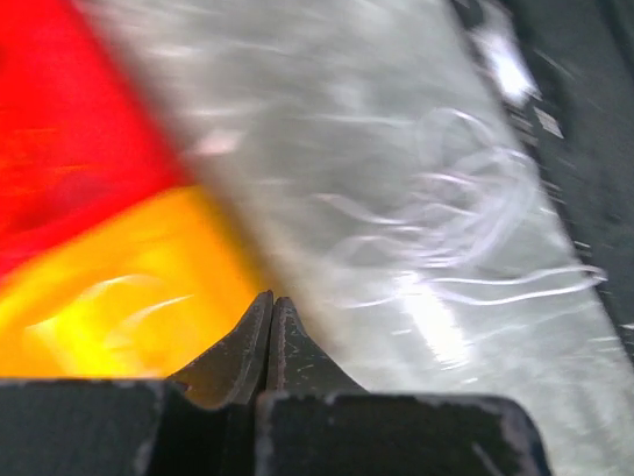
Q: Depth estimate for pixel column 41, row 140, please. I need it in cm. Leave out the unit.
A: 24.4
Q: Depth estimate for pixel column 140, row 189, please. I need it in cm. Leave out the unit.
A: 18.9
Q: Depth estimate for pixel column 157, row 118, please. I need it in cm. Leave out the unit.
A: 22.5
Q: Depth estimate for pixel column 249, row 6, please. I need it in cm. Leave out the unit.
A: 20.1
Q: Depth estimate for pixel column 485, row 0, please. I need it in cm. Leave out the unit.
A: 17.8
Q: Depth estimate for pixel column 377, row 359, please. I need it in cm. Leave out the unit.
A: 22.8
